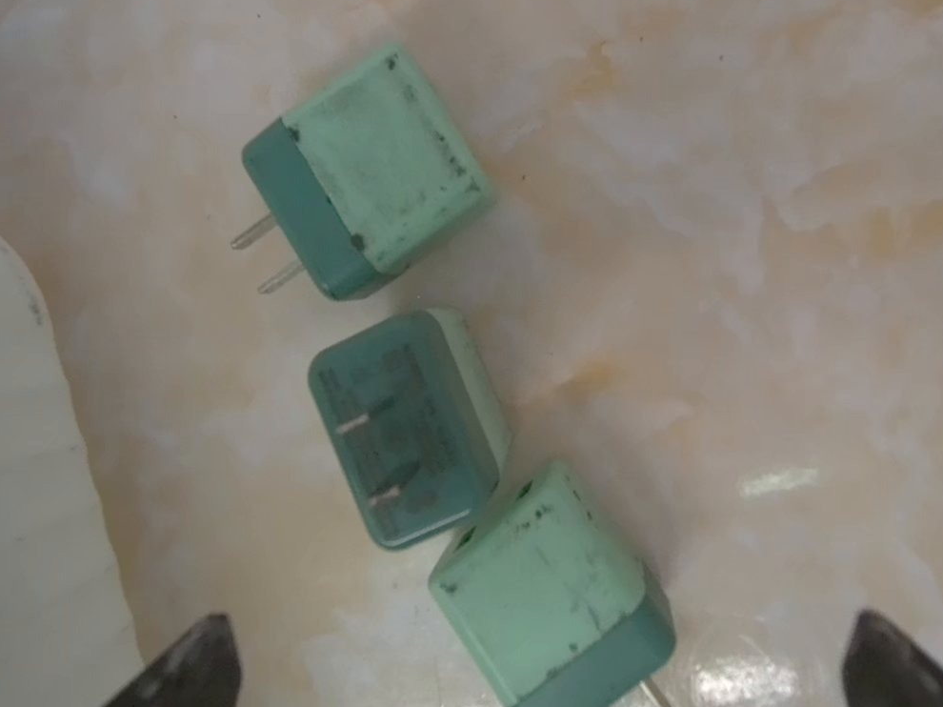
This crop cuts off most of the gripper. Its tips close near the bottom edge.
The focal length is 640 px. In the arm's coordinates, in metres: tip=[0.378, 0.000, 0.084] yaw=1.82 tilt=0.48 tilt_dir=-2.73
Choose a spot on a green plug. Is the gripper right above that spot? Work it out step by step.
Green plug: pixel (411, 414)
Where the gripper would land: (567, 559)
Error right in the image ≈ -0.030 m
Error up in the image ≈ 0.030 m
Image right, in the arm's axes = (cos(yaw), sin(yaw)) = (cos(1.82), sin(1.82)) = (-0.247, 0.969)
Image up, in the arm's axes = (-sin(yaw), cos(yaw)) = (-0.969, -0.247)
Move = error right × image right + error up × image up = -0.030 × (-0.247, 0.969) + 0.030 × (-0.969, -0.247) = (-0.022, -0.036) m
Target = tip + move = (0.378, 0.000) + (-0.022, -0.036) = (0.356, -0.036) m
Length of the move = √((-0.022)² + (-0.036)²) = 0.042 m
Lined up (within 0.02 m)? 0.042 ≥ 0.02, so no
